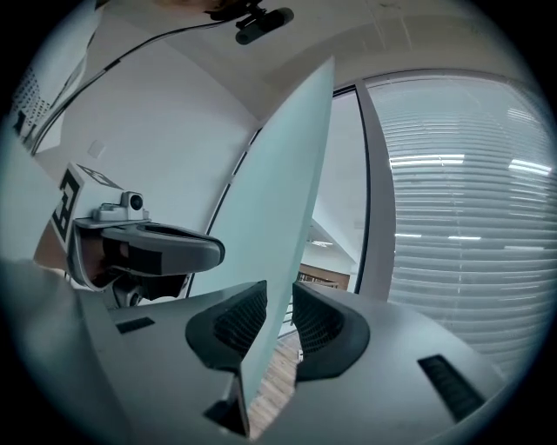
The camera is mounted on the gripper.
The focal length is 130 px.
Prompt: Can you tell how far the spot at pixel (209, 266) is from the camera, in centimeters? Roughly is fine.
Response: approximately 10 cm

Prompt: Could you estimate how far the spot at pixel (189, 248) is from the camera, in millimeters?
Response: approximately 90 mm

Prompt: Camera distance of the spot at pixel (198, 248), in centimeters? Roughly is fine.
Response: approximately 10 cm

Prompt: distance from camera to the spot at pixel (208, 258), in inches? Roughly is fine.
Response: approximately 4 in

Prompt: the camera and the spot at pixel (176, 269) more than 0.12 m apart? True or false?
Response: false

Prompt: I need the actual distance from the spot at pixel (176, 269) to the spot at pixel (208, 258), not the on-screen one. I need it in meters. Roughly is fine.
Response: approximately 0.03 m

